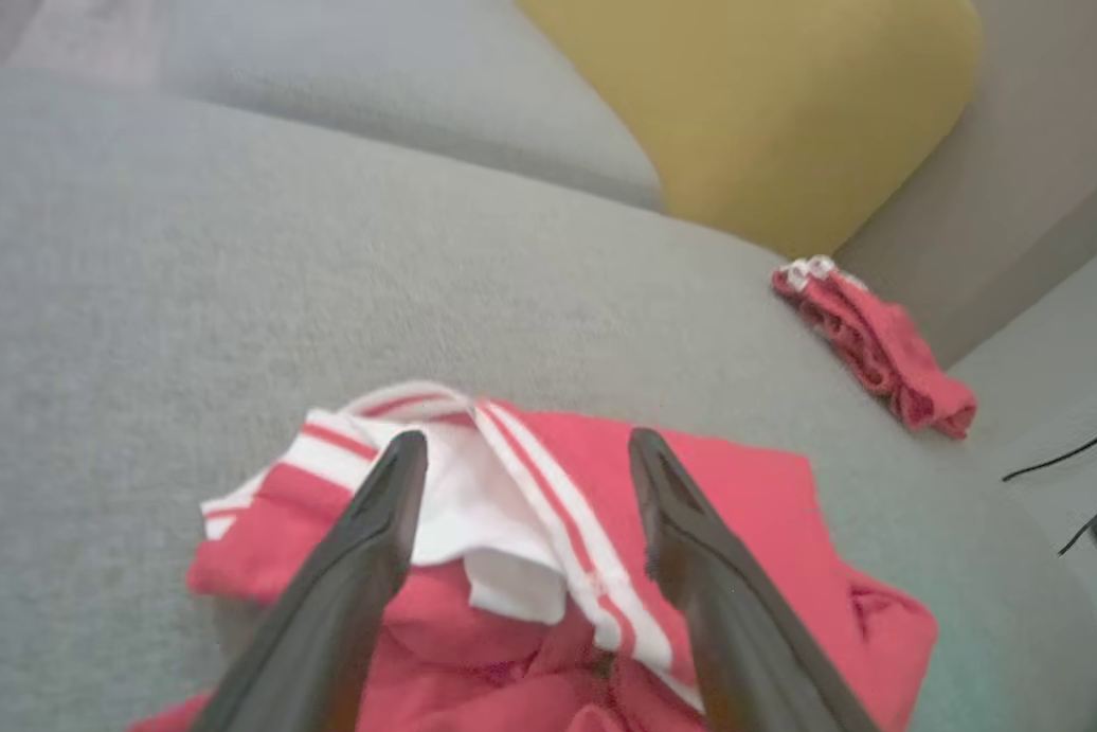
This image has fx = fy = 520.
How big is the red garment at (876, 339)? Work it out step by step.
Actual size: about 19.9 cm
Endpoints: (803, 260), (965, 436)
Size in pixels = sqrt((965 - 803)^2 + (436 - 260)^2) = 239 px
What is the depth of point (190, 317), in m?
0.172
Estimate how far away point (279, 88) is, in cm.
42.2
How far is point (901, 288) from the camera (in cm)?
76.7
